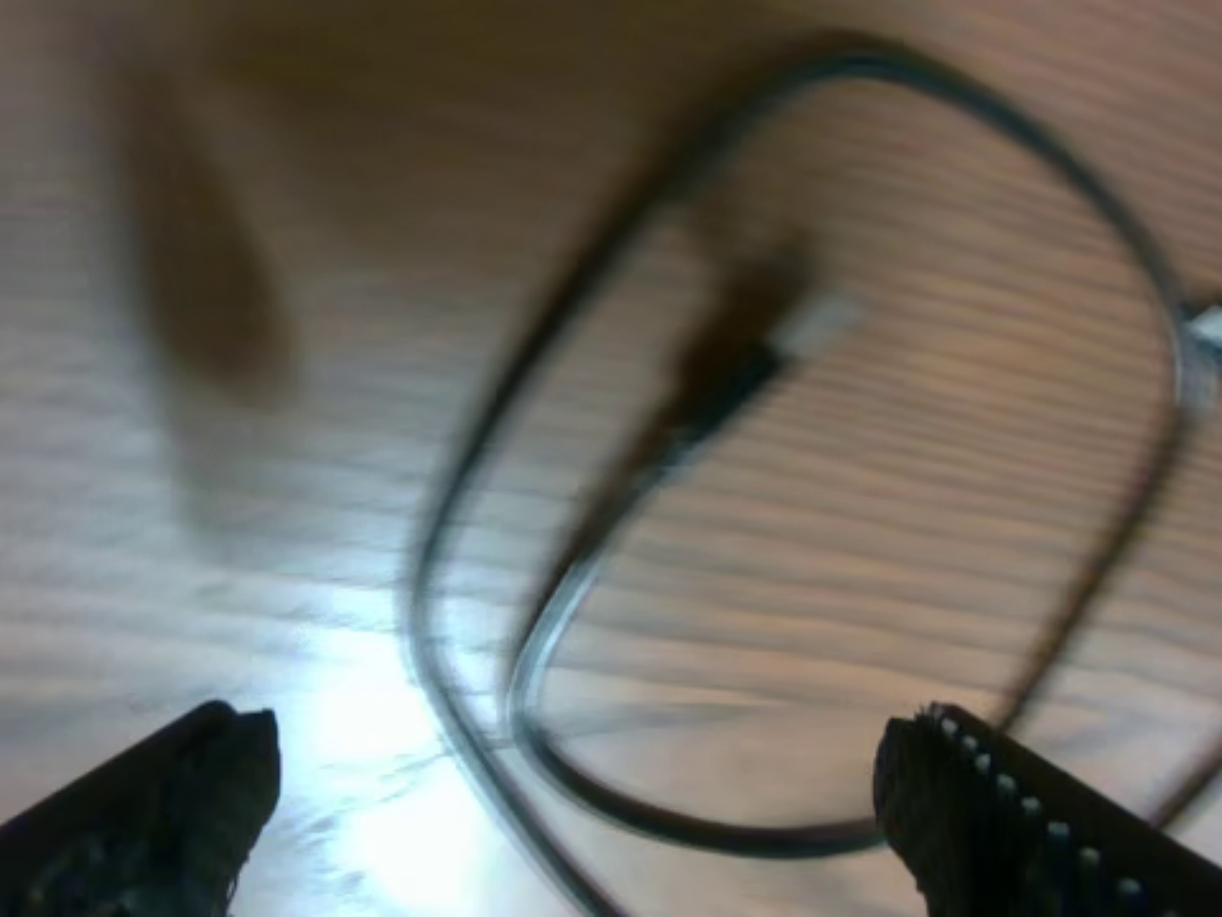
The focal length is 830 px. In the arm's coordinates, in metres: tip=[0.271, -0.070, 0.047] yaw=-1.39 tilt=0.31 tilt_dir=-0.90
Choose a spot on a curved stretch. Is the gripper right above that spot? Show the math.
Curved stretch: at (869, 59)
Spot straight below the gripper: (490, 550)
Offset right in the image: about 0.065 m
Offset up in the image: about 0.084 m
Image right, in the arm's axes = (cos(yaw), sin(yaw)) = (cos(-1.39), sin(-1.39)) = (0.180, -0.984)
Image up, in the arm's axes = (-sin(yaw), cos(yaw)) = (0.984, 0.180)
Move = offset right * image right + offset up * image up = 0.065 * (0.180, -0.984) + 0.084 * (0.984, 0.180) = (0.094, -0.049) m
Goal = tip + move = (0.271, -0.070) + (0.094, -0.049) = (0.365, -0.119) m
Length of the move = sqrt(0.094^2 + (-0.049)^2) = 0.106 m
Lined up (within 0.02 m)? 0.106 >= 0.02, so no
